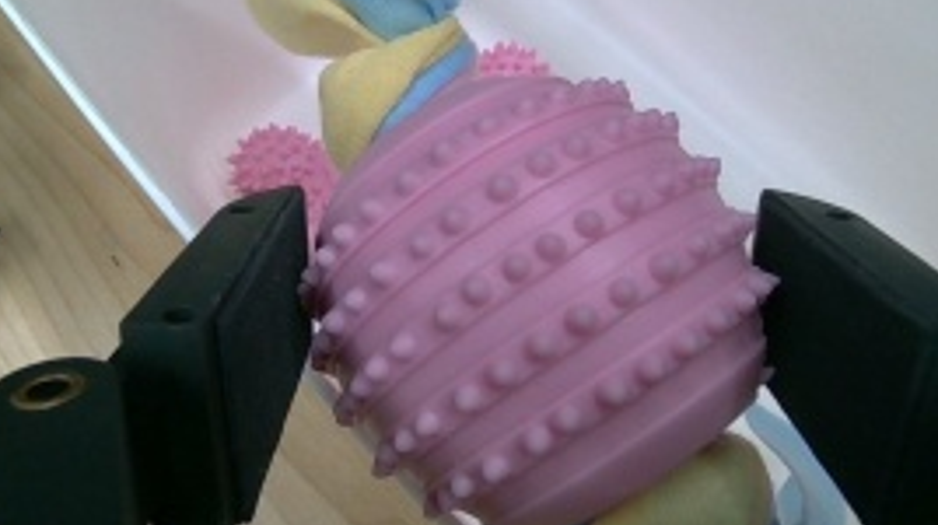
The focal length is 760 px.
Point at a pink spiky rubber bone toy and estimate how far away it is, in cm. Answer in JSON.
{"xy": [533, 292], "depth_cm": 8.0}
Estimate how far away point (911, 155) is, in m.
0.229
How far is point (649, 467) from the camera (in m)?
0.082
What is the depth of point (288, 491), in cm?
24.6
